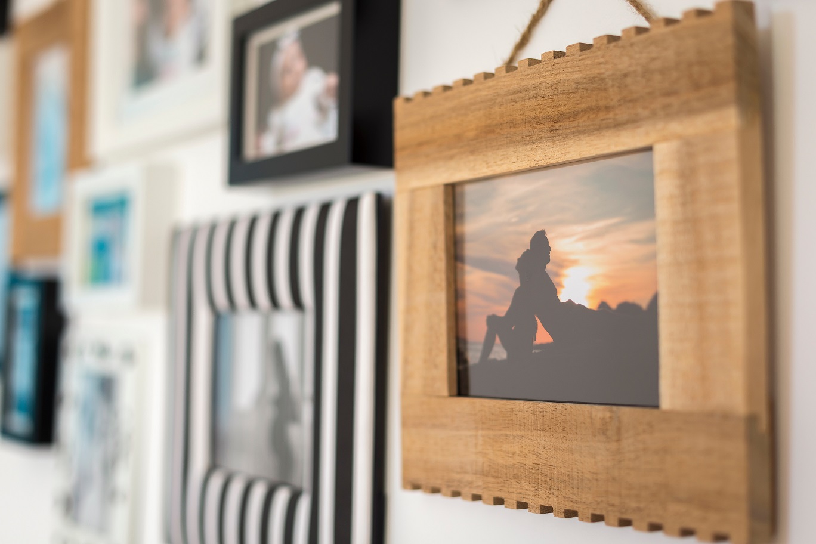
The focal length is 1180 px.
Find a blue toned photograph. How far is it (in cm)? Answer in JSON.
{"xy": [50, 130], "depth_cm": 104.7}
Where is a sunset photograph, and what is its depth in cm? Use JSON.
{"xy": [562, 278], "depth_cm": 54.5}
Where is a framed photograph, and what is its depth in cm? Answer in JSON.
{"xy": [119, 235], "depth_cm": 88.0}
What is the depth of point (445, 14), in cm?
63.2
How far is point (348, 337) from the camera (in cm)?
64.7
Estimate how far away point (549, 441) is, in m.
0.535
